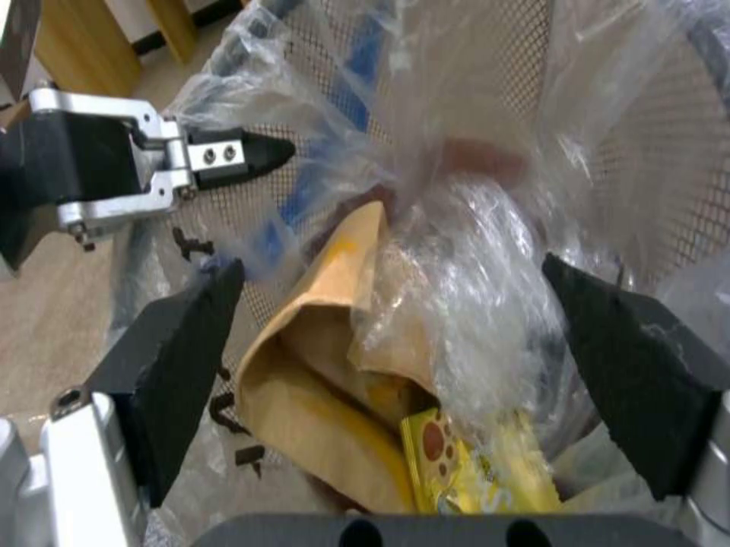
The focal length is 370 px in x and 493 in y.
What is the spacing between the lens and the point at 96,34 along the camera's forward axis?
1506 millimetres

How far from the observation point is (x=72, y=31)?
1412 mm

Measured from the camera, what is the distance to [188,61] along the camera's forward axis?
155.5 cm
